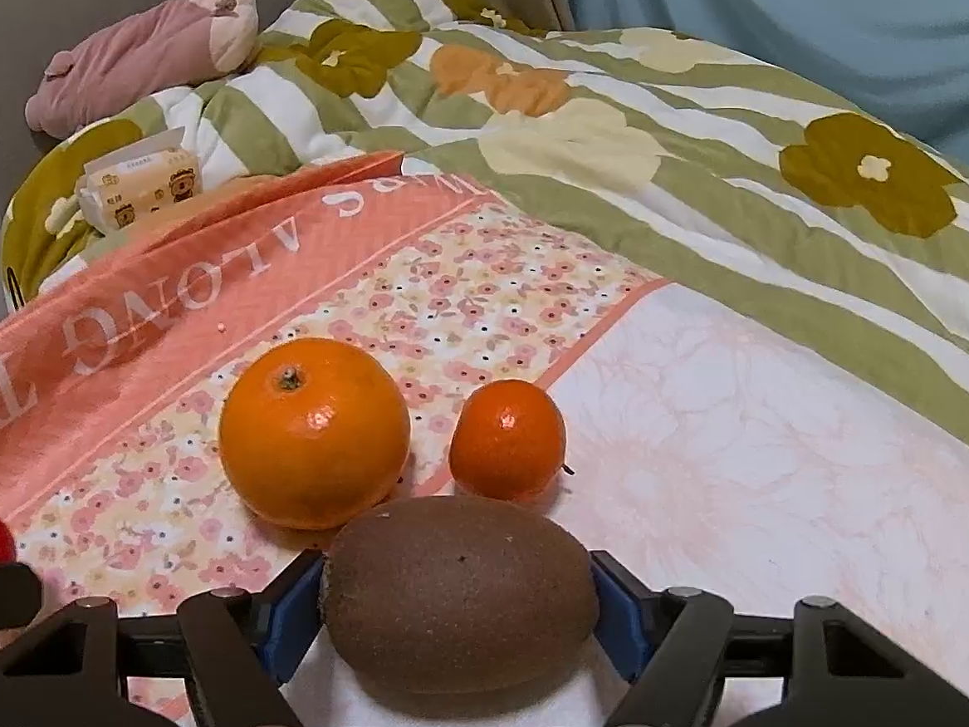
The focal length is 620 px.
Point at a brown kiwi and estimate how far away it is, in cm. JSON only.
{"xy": [439, 592], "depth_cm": 11.4}
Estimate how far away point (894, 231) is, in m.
0.559
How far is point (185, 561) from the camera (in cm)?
18.3
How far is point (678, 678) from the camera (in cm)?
7.0
